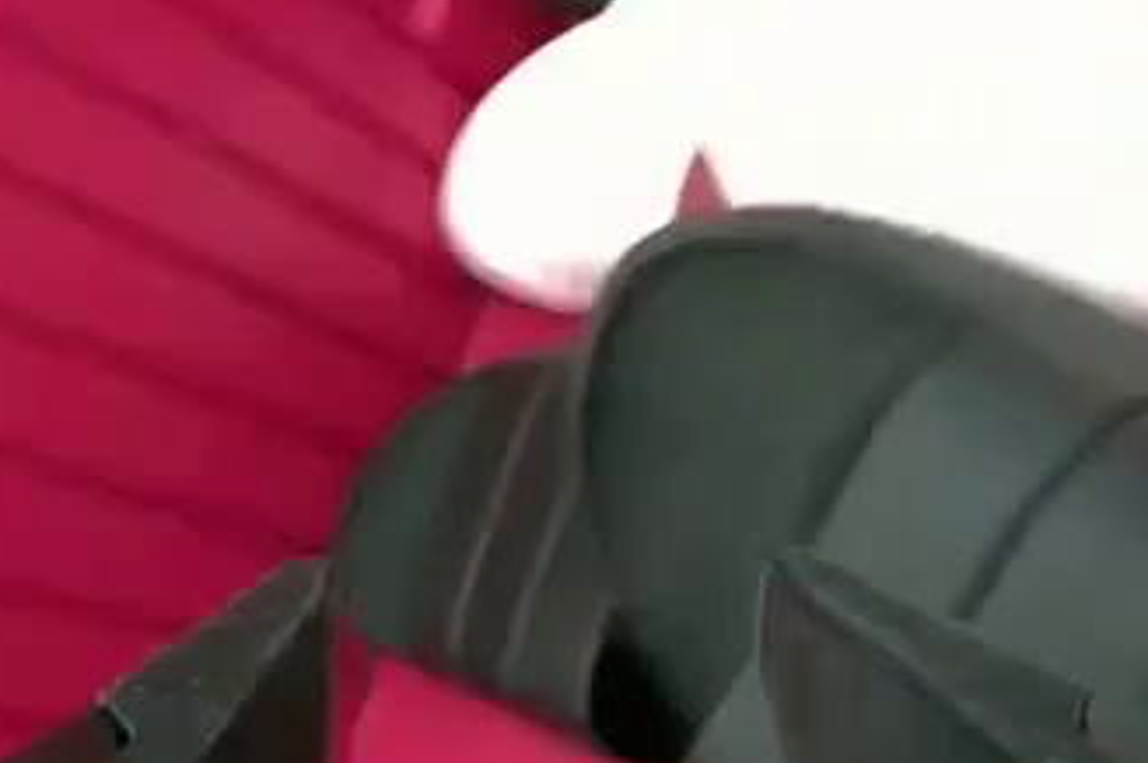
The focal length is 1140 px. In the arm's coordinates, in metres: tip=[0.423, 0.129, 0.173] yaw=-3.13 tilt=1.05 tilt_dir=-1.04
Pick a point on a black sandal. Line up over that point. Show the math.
Black sandal: at (950, 505)
Spot straight below the gripper: (843, 713)
Offset right in the picture ≈ 0.019 m
Offset up in the picture ≈ 0.026 m
Picture right, in the arm's axes = (cos(yaw), sin(yaw)) = (cos(-3.13), sin(-3.13)) = (-1.000, -0.012)
Picture up, in the arm's axes = (-sin(yaw), cos(yaw)) = (0.012, -1.000)
Move = offset right * picture right + offset up * picture up = 0.019 * (-1.000, -0.012) + 0.026 * (0.012, -1.000) = (-0.019, -0.026) m
New position = tip + move = (0.423, 0.129) + (-0.019, -0.026) = (0.404, 0.103) m
Distance to move = sqrt((-0.019)^2 + (-0.026)^2) = 0.032 m
Lined up before moving (within 0.02 m)? 0.032 >= 0.02, so no
